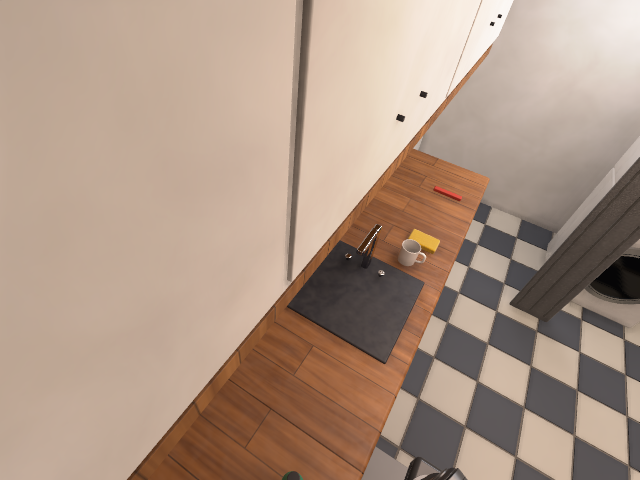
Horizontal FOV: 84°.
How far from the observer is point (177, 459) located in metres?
1.016

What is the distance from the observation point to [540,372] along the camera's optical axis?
7.641 ft

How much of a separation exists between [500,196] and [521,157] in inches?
16.95

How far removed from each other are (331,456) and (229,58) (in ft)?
3.638

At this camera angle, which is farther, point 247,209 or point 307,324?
point 307,324

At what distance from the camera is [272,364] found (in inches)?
48.58

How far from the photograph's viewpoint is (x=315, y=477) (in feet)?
3.348

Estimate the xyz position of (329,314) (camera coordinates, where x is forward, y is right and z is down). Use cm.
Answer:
(137.9, 3.7, 29.0)

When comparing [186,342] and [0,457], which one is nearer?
[0,457]

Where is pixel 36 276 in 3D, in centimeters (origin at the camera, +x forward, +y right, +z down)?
(24.4, -19.5, 2.5)

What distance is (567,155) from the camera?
9.466ft

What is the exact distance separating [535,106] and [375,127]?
2.685 meters

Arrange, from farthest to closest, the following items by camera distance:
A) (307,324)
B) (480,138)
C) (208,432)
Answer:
1. (480,138)
2. (307,324)
3. (208,432)

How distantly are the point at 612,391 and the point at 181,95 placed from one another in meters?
3.040

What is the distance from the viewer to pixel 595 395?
2259 mm

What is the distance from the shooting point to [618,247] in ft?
6.656

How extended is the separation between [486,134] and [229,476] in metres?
3.155

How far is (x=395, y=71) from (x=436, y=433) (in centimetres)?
199.3

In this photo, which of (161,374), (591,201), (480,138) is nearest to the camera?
(161,374)

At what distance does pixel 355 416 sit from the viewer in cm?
114.5

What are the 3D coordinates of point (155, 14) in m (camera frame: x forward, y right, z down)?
(0.235, -0.109, -0.150)

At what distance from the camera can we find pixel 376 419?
1146mm

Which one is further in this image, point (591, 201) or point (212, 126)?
point (591, 201)
